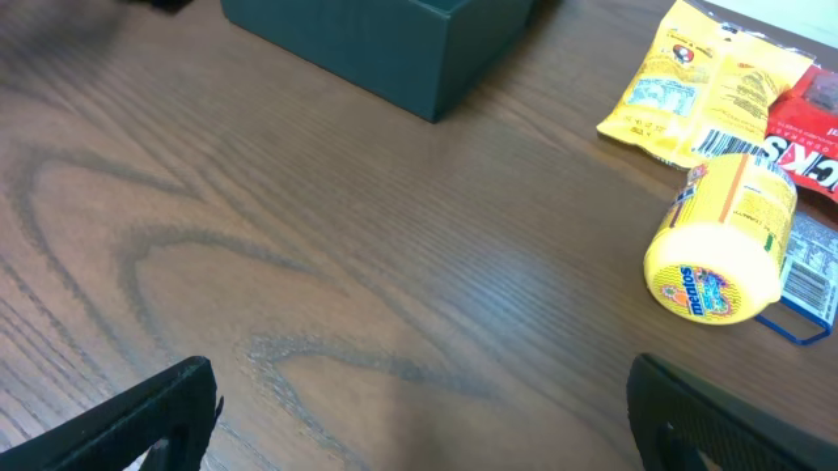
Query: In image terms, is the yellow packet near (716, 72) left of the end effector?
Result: nope
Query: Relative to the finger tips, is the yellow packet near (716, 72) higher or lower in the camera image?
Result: higher
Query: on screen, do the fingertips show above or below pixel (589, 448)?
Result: above
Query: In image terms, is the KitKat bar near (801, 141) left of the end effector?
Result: nope
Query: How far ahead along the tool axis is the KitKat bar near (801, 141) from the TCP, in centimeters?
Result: 23 cm
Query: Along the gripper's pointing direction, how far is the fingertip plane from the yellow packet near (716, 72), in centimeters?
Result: 27 cm
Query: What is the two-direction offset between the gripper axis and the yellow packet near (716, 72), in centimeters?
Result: 23 cm right, then 5 cm up
